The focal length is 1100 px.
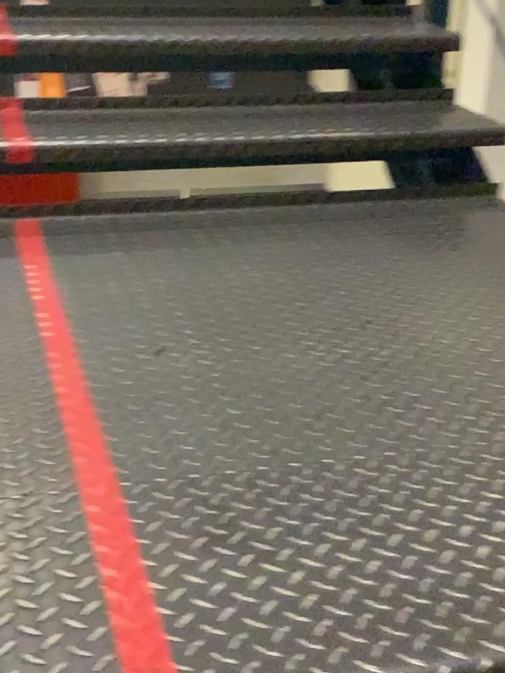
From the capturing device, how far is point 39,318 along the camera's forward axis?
1804mm

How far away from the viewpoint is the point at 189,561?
1.18 metres

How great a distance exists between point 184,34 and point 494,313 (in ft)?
4.31

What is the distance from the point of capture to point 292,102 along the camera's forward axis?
2664 mm

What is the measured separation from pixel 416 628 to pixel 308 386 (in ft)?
1.84

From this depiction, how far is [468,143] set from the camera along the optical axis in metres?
2.64

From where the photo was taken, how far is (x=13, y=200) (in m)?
2.33

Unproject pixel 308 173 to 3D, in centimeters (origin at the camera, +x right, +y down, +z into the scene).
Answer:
(13, -38, 253)

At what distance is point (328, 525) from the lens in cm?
126

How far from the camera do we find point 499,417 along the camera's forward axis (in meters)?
1.53

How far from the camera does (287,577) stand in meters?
1.17

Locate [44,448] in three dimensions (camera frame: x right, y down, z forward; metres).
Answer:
(-0.27, 0.14, 1.41)

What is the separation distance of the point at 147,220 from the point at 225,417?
0.93m

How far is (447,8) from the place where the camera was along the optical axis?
2.94 metres

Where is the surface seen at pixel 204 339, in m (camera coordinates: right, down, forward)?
(-0.08, 0.00, 1.76)
